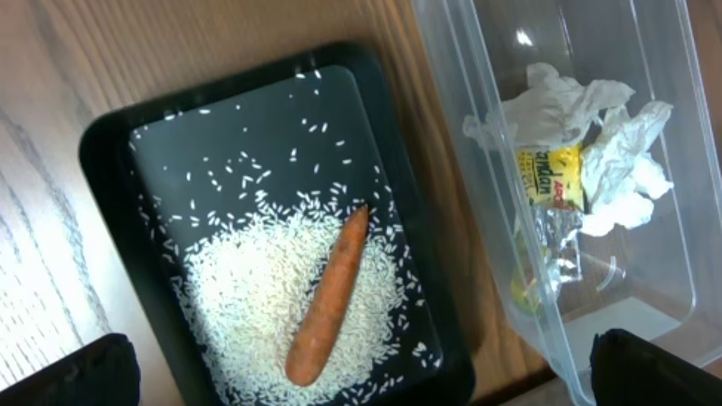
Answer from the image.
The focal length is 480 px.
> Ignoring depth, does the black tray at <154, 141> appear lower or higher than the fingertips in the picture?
Higher.
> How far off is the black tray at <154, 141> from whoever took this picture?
317 mm.
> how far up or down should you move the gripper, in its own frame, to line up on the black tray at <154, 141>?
Down: 40 mm.
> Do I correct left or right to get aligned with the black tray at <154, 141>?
Left.
